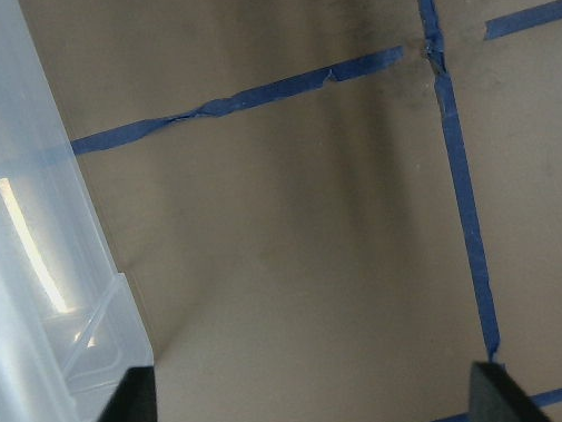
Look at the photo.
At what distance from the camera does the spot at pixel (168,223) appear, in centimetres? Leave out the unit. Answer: 31
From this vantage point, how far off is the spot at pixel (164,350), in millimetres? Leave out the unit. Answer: 330
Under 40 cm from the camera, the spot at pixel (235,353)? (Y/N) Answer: Y
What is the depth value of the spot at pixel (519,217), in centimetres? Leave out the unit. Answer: 31
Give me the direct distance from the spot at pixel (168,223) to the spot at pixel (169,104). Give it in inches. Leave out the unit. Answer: 3
